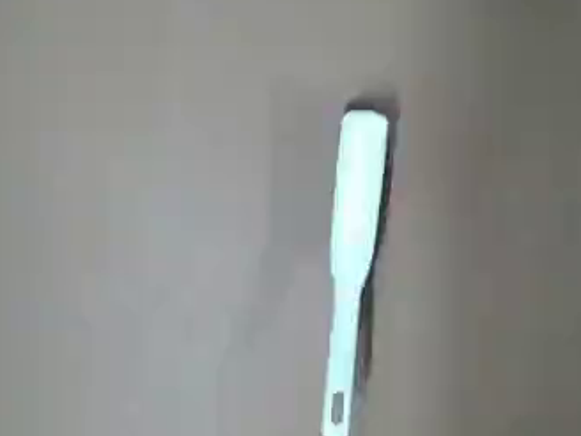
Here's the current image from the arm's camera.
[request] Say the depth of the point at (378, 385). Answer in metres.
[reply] 0.645 m
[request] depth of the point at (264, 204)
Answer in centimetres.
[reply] 63.2 cm
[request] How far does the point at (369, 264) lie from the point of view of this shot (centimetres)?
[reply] 60.1 cm
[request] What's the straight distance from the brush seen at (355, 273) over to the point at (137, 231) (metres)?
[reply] 0.205 m
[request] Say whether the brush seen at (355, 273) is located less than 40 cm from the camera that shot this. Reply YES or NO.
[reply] NO
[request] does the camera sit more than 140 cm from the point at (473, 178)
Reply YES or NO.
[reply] NO
